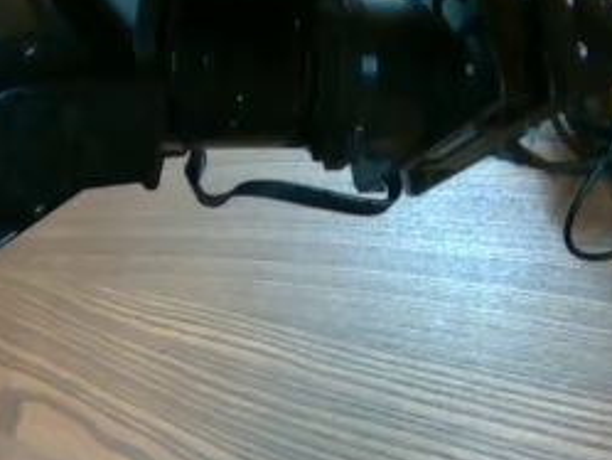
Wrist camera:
(1) How far from the camera would you say point (30, 409) is? Give it in inches. Roughly is fine. Answer in a sentence.
Solution: The camera is separated from point (30, 409) by 28 inches.
(2) please estimate depth for point (507, 153)
Give it in inches. Roughly is fine. Answer in a sentence.
Solution: From the lens, point (507, 153) is about 16 inches away.
(3) What is the depth value of point (131, 129)? Give it in inches. Roughly is fine. Answer in a sentence.
Solution: From where the picture was taken, point (131, 129) is about 9 inches away.
(4) Farther one, point (104, 362) or point (227, 335)? Answer in a sentence.
Solution: Of point (104, 362) and point (227, 335), the camera is farther from point (104, 362).
